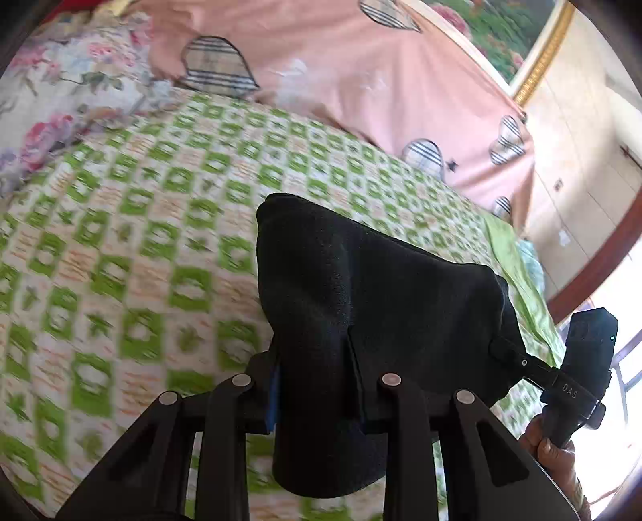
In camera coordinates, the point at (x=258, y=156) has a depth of 33.6 cm.
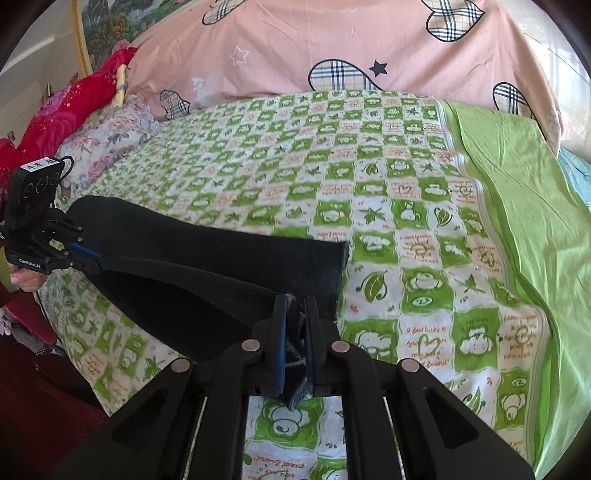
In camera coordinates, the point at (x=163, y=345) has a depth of 15.8 cm.
